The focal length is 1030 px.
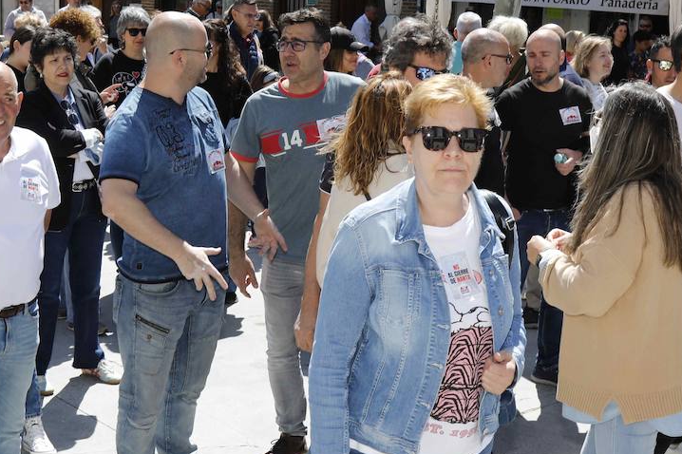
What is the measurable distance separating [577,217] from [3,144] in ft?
6.77

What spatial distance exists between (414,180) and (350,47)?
5.01 m

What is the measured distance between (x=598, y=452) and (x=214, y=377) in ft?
9.76

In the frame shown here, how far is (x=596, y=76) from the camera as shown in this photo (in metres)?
7.23

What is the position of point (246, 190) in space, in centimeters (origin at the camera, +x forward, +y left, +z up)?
(438, 40, 16)

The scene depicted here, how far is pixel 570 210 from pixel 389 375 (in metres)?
3.60

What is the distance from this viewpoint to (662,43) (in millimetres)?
9549

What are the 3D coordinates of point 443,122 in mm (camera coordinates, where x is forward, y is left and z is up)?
(2546, -255, 261)

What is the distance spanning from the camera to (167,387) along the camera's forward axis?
13.9 ft

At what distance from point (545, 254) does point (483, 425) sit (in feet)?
2.43

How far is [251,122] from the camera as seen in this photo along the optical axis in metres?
4.41

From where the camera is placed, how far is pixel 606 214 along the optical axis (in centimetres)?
301

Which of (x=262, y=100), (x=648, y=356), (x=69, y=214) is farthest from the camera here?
(x=69, y=214)

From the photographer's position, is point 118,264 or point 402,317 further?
point 118,264

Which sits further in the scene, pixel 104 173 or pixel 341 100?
pixel 341 100

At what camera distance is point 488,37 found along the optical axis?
17.7ft

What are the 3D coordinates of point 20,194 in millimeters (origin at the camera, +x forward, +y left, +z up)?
(3728, 1148, 117)

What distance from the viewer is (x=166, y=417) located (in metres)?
4.34

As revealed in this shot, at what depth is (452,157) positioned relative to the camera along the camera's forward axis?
2.55 metres

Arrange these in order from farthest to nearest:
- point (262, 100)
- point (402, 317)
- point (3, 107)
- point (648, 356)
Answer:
point (262, 100)
point (3, 107)
point (648, 356)
point (402, 317)

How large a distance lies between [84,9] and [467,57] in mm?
3144

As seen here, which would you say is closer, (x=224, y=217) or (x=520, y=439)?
(x=224, y=217)

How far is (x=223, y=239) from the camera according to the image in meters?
4.15
